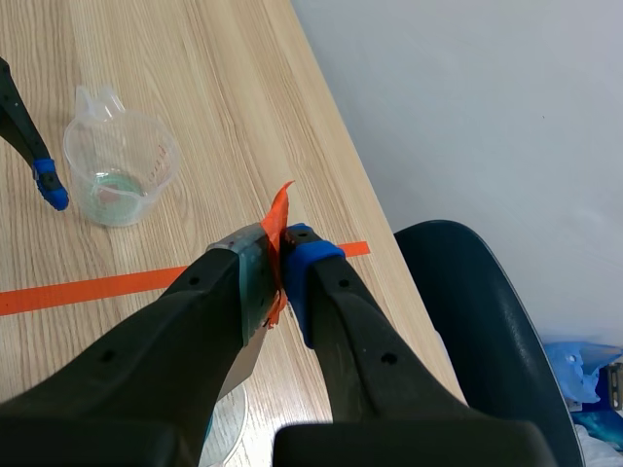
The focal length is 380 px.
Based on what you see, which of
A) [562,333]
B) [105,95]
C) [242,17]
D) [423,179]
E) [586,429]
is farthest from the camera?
[586,429]

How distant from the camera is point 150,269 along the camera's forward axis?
38.8 cm

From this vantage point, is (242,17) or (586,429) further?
(586,429)

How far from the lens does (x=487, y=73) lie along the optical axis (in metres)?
0.885

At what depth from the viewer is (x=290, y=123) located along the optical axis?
1.984ft

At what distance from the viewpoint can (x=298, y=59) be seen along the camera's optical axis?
27.34 inches

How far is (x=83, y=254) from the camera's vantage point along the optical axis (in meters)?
0.360

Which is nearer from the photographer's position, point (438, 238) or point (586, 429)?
point (438, 238)

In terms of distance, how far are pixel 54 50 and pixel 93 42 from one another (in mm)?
50

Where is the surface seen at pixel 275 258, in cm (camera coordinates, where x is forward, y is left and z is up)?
(12.1, 1.3, -0.9)

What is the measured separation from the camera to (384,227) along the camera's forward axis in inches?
24.01

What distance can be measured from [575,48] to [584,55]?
0.093ft

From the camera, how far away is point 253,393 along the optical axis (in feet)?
1.270

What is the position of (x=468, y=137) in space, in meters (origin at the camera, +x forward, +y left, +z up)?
(1.025, -0.409, 0.253)

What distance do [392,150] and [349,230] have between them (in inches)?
24.27

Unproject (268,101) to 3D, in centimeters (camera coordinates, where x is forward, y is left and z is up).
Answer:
(59.9, 7.7, 20.4)

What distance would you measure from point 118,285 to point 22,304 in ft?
0.244

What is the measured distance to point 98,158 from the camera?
39.6cm

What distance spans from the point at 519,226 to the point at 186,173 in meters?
1.129

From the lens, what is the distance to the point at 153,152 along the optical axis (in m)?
0.387

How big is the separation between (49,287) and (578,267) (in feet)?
5.032

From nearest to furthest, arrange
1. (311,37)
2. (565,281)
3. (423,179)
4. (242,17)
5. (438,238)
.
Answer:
(438,238), (242,17), (311,37), (423,179), (565,281)
